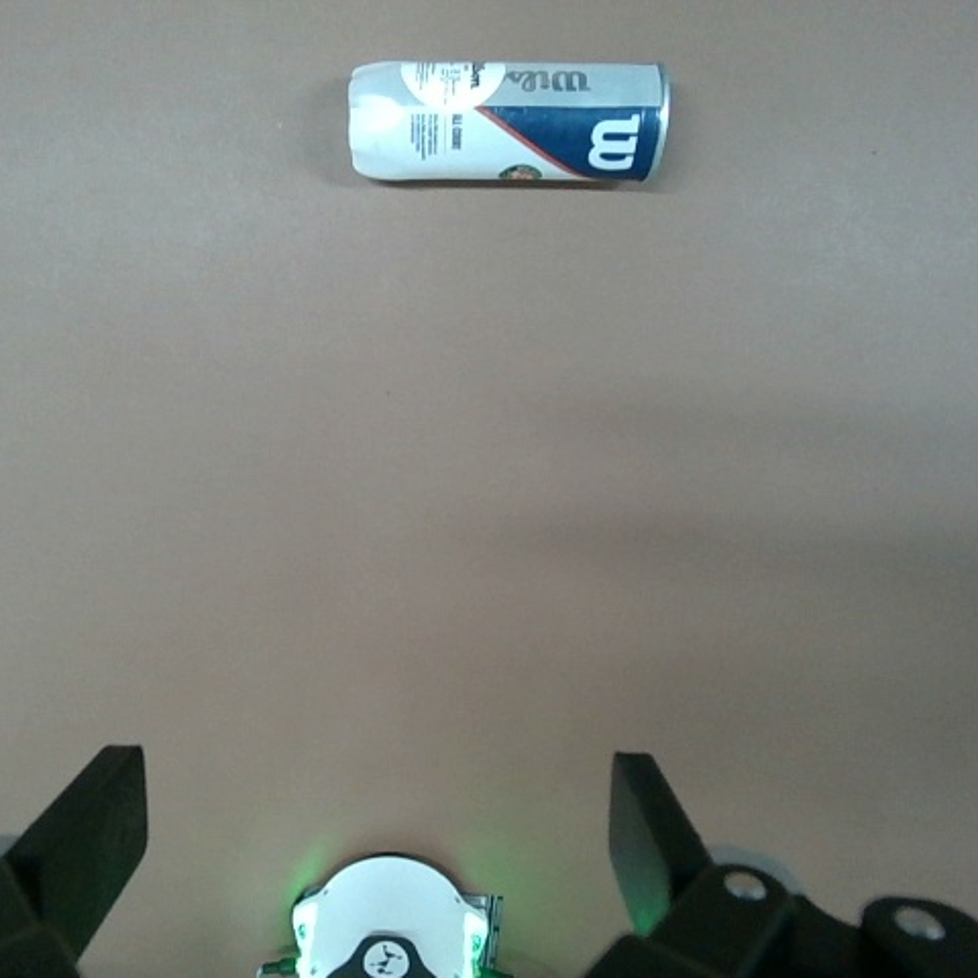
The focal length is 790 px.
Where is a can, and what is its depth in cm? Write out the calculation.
Position in the image: (430, 121)
Edge pixels: (349, 121), (667, 121)
Size in the image = 667 - 349 = 318 px
Real size ≈ 21.0 cm
Depth = focal length · real size / size in the image = 790 · 21.0 / 318 = 52.2 cm
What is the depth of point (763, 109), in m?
0.577
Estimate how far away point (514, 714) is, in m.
0.705
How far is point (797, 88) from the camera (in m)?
0.573
